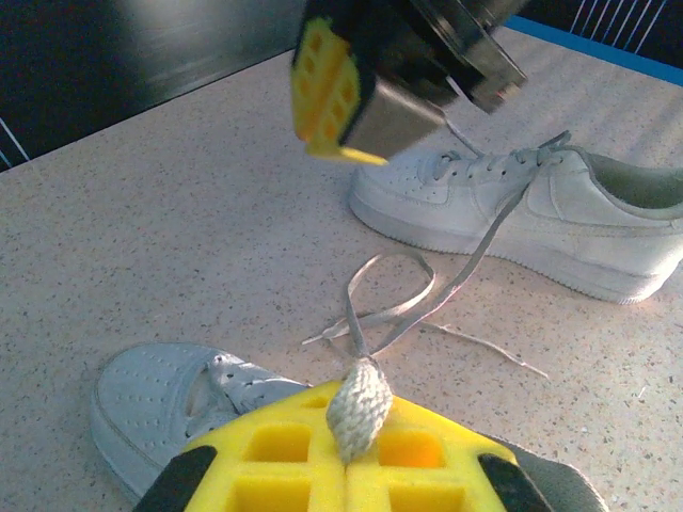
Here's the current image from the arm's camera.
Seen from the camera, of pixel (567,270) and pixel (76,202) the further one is pixel (76,202).
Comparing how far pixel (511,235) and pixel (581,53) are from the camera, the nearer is pixel (511,235).
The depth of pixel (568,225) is 311 mm.
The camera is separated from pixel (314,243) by 388 mm.
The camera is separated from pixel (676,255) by 305 mm.
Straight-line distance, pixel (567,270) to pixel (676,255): 73 mm.
